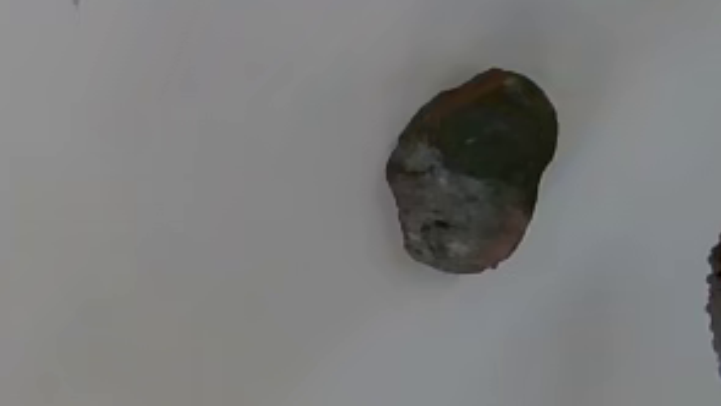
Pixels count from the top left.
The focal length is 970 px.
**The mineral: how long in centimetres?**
Approximately 2.8 cm

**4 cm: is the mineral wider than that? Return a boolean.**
False

